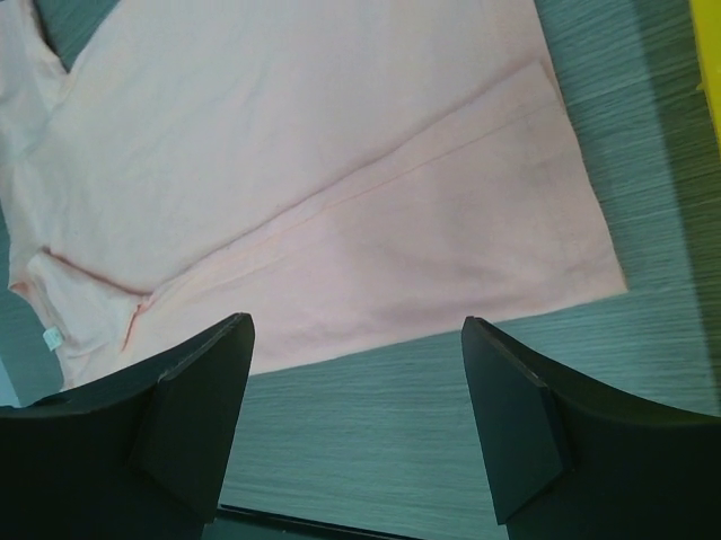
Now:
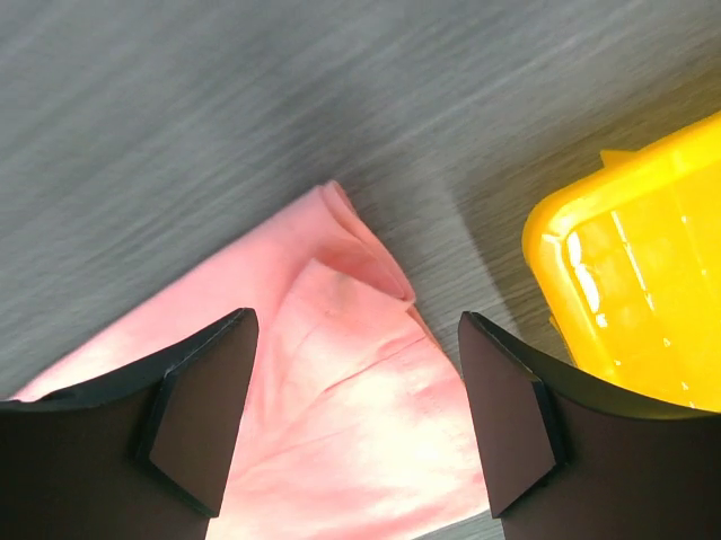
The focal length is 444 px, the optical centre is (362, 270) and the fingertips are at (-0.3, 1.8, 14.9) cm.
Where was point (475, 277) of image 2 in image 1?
[625, 47]
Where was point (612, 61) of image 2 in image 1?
out of view
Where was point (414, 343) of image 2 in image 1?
[543, 108]
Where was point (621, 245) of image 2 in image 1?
out of view
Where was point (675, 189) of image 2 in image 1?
out of view
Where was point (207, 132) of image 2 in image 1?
out of view
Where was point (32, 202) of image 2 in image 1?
out of view
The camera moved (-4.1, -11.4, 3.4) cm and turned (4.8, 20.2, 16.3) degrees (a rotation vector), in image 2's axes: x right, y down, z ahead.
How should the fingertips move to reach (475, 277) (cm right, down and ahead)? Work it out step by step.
In image 1: (625, 47)
Lens distortion: small
Without the rotation = (625, 47) rotated by (-4.8, -20.2, -16.3) degrees = (385, 77)
Parallax in y = 77 − 277 = -200 px
Pixels from centre = 77 − 270 = -193 px
Depth = (focal length × move down − pixels from centre × move ahead) / parallax = (444 × (-11.4) − (-193) × 3.4) / (-200) = (-5061.6 − (-656.2)) / (-200) = -4405.4 / (-200) = 22.0 cm
Right of the camera = (x − centre x) × depth / focal length = (475 − 362) × 22.0 / 444 = 5.6 cm
Down from the camera = (y − centre y) × depth / focal length = (277 − 270) × 22.0 / 444 = 0.3 cm
Offset = (right, down, depth) − fingertips = (5.6, 0.3, 22.0) − (-0.3, 1.8, 14.9) = (5.9, -1.5, 7.1) cm
Between the fingers? no
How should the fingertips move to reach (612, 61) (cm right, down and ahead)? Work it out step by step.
In image 1: out of view, so can't triangulate
Depth ≈ 18.3 cm
Right of the camera = (x − centre x) × depth / focal length = (612 − 362) × 18.3 / 444 = 10.3 cm
Down from the camera = (y − centre y) × depth / focal length = (61 − 270) × 18.3 / 444 = -8.6 cm
Offset = (right, down, depth) − fingertips = (10.3, -8.6, 18.3) − (-0.3, 1.8, 14.9) = (10.6, -10.4, 3.4) cm
Between the fingers? no
